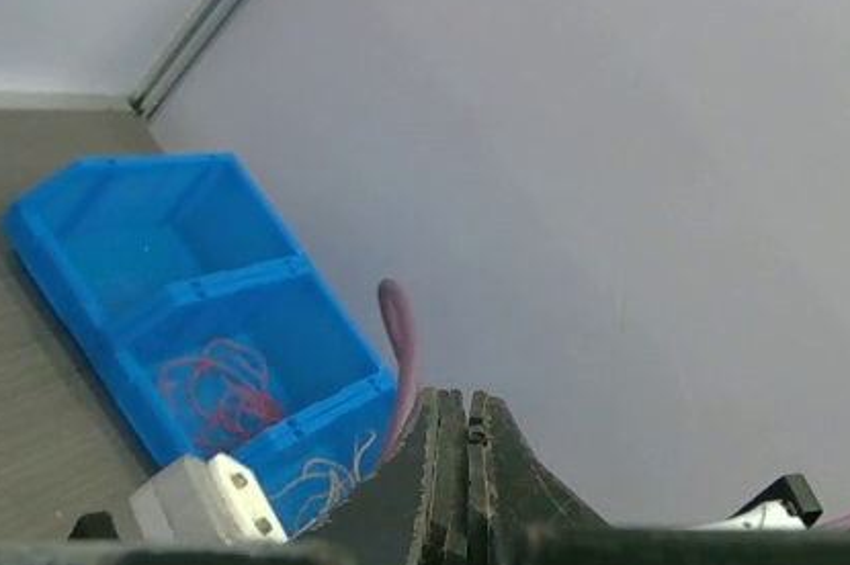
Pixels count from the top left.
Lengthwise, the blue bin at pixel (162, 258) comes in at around thirty-five centimetres.
